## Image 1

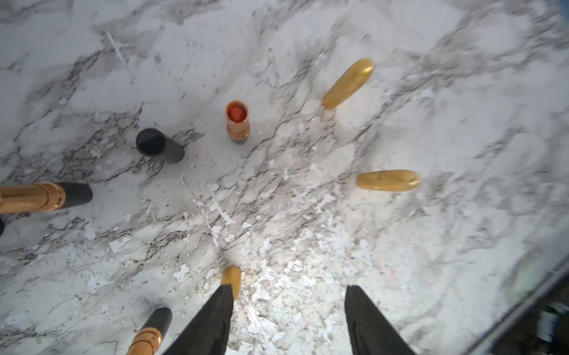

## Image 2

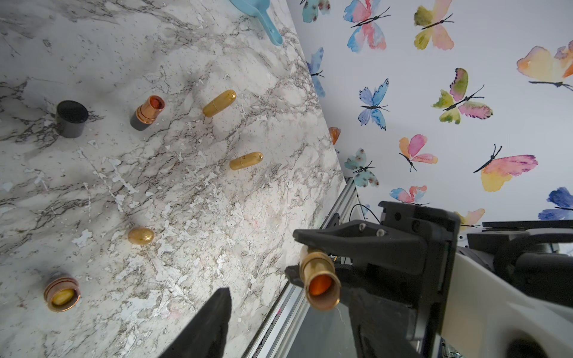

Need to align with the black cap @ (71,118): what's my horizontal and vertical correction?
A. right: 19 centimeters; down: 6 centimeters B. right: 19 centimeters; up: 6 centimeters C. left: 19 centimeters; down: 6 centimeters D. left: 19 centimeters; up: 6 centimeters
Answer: D.
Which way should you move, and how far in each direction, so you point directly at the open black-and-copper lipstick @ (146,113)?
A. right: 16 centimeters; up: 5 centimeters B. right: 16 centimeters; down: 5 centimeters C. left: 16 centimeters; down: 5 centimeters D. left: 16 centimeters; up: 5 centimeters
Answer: D.
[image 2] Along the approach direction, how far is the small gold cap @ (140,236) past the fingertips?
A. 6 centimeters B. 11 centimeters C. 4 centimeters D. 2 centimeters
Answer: B.
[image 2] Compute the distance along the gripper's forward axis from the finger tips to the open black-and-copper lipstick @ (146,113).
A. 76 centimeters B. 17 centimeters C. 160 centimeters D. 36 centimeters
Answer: B.
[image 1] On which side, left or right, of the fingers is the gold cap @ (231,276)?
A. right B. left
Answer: B.
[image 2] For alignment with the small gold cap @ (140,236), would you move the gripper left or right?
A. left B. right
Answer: A.
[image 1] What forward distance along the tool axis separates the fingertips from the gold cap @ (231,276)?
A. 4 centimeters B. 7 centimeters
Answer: B.
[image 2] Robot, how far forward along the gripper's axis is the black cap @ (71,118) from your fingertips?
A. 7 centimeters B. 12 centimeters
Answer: B.
